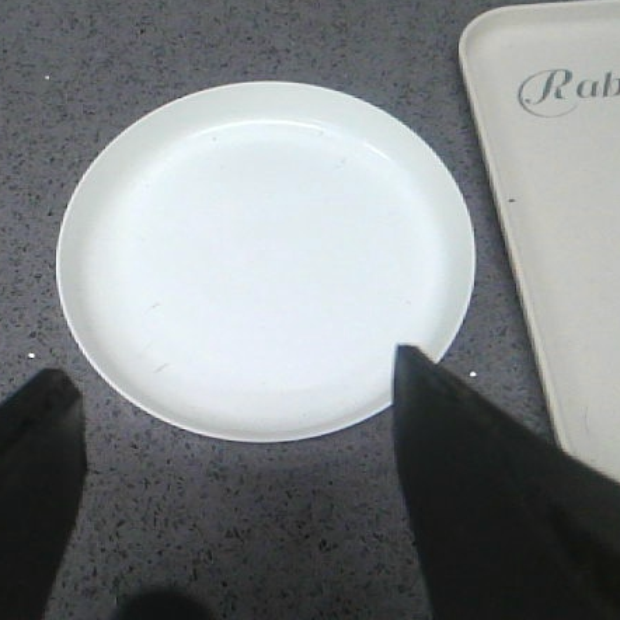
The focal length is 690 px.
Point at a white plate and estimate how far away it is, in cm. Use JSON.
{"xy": [267, 234], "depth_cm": 32.9}
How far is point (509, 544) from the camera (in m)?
0.08
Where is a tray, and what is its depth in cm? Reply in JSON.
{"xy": [573, 83], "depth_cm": 36.2}
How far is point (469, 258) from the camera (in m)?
0.29
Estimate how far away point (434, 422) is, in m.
0.10
